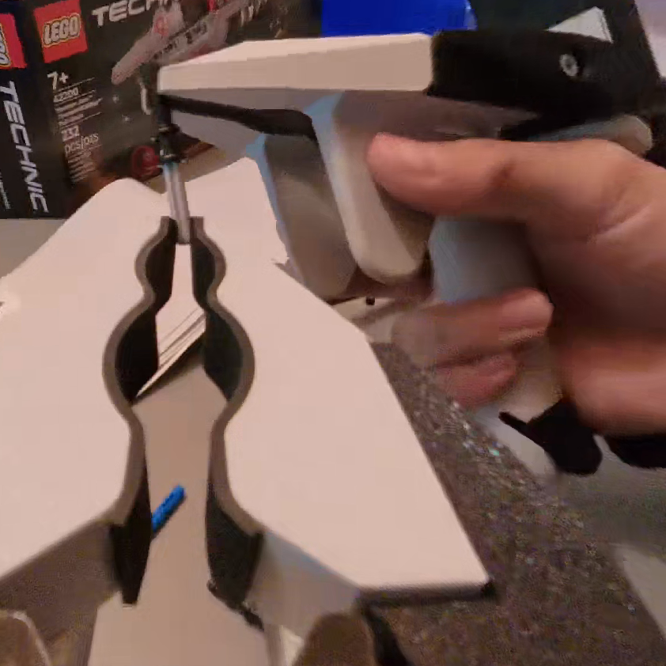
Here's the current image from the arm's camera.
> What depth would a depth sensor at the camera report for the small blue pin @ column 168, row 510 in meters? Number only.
0.240
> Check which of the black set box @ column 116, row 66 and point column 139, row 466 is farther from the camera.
black set box @ column 116, row 66
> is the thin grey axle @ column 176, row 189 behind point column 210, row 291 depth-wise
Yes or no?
Yes
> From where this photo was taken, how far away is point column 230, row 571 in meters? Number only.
0.077
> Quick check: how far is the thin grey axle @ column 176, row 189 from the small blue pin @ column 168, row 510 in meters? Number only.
0.144
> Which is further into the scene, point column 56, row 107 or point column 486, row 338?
point column 56, row 107
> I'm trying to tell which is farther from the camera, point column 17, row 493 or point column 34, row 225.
point column 34, row 225
